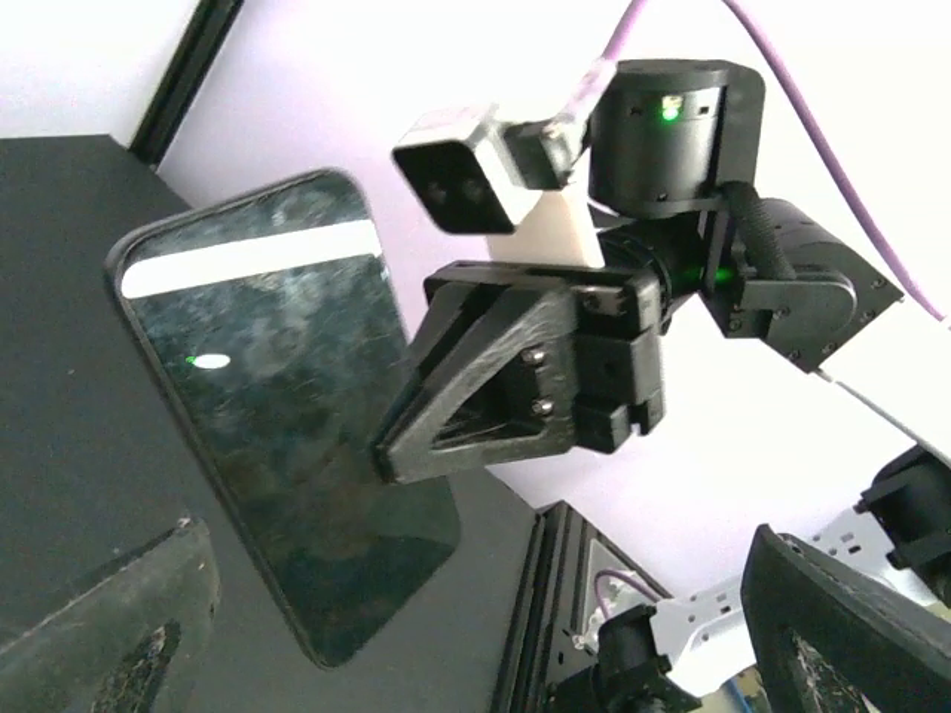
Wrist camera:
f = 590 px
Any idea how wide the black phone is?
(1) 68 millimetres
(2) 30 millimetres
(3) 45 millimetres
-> 1
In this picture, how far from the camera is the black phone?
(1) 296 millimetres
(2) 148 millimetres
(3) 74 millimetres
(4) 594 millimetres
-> 2
